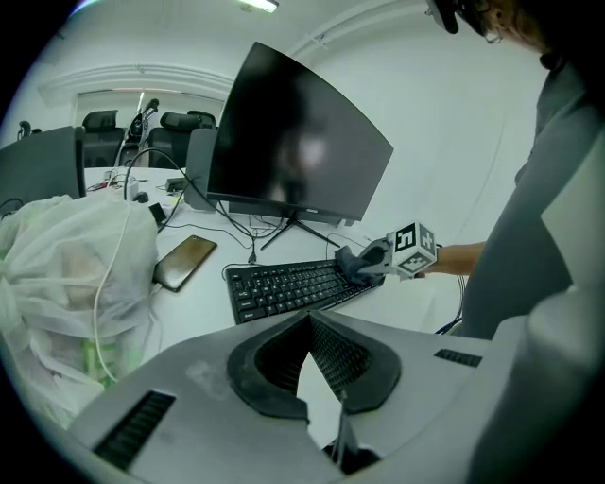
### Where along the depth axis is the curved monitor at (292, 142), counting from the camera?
30.8cm

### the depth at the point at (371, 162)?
47.6cm

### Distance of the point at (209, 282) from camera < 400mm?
yes

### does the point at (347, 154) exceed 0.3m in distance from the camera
yes

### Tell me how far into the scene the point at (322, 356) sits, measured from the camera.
8.5cm

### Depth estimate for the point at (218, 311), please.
20.1cm

